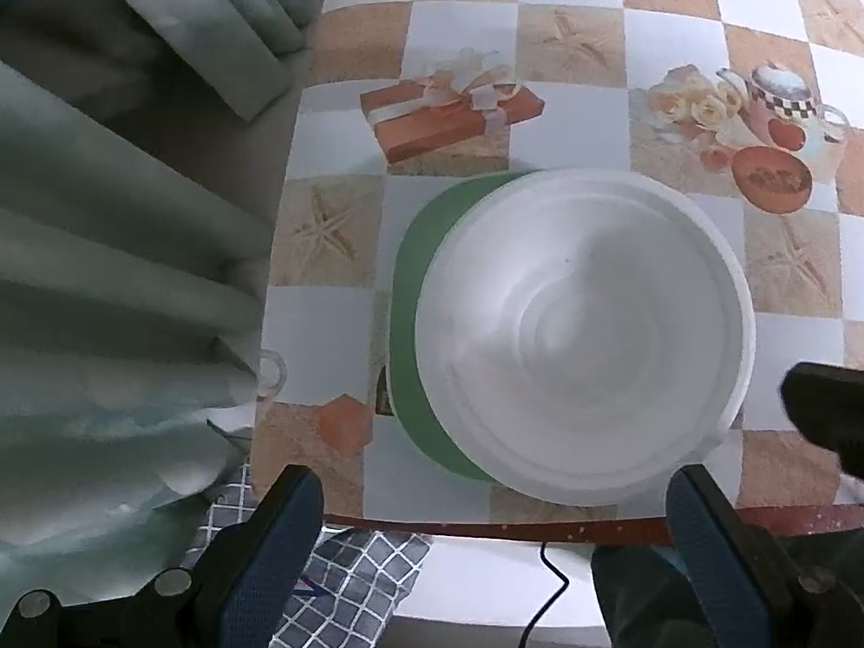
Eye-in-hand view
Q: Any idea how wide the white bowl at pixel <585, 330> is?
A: 0.114 metres
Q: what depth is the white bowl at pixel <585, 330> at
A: 0.209 metres
